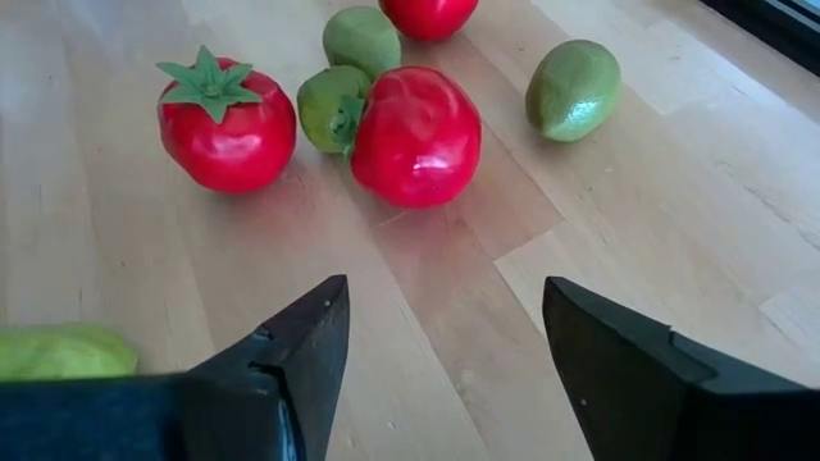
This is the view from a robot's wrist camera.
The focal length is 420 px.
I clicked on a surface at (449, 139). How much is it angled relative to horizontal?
Around 43 degrees

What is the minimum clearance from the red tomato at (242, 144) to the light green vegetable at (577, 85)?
Around 126 millimeters

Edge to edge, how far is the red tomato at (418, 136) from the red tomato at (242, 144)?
Around 40 millimeters

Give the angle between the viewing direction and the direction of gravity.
Around 30 degrees

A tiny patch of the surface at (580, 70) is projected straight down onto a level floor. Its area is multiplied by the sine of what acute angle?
Around 76 degrees

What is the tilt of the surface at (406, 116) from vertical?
Around 70 degrees

